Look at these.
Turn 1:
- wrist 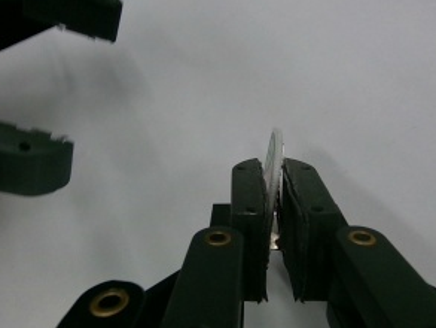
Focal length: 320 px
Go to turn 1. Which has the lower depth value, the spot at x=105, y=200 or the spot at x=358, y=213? The spot at x=358, y=213 is closer to the camera.
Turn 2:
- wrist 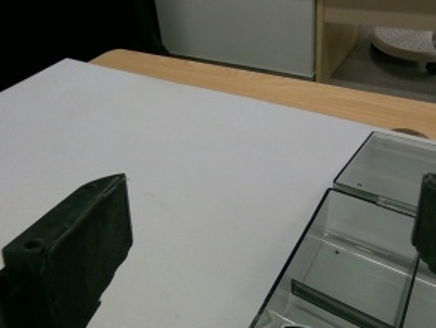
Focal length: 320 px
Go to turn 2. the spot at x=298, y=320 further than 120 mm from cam yes
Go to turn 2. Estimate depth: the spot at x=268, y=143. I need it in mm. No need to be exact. Looks like 320 mm.
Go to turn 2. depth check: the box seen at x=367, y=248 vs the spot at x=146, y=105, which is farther The spot at x=146, y=105 is the farther one.
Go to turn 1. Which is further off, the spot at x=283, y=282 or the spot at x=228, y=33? That's the spot at x=228, y=33.
